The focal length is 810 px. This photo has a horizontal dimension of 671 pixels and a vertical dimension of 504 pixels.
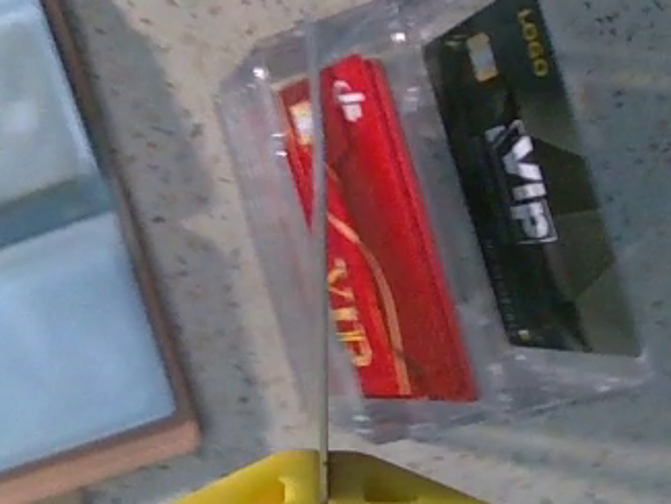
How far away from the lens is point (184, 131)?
0.793 ft

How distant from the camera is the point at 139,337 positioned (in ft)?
0.77

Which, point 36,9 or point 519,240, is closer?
point 519,240

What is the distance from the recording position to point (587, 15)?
23.8 centimetres

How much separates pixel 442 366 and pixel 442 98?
0.07m

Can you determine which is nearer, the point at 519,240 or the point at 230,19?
the point at 519,240

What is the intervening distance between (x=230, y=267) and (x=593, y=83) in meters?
0.12

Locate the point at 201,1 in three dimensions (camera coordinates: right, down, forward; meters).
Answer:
(-0.041, -0.076, 0.239)

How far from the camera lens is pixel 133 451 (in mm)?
240

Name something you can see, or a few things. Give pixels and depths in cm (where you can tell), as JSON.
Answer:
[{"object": "tray", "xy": [560, 383]}, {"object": "red credit card", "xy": [374, 238], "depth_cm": 20.4}]

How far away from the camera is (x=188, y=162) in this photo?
242 millimetres

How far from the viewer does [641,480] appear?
0.25 m

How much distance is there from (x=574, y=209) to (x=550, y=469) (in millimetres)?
99

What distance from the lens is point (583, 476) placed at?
0.25 meters

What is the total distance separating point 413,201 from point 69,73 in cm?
11.4

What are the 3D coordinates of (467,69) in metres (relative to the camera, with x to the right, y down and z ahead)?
(0.033, -0.046, 0.202)

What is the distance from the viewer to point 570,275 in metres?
0.19
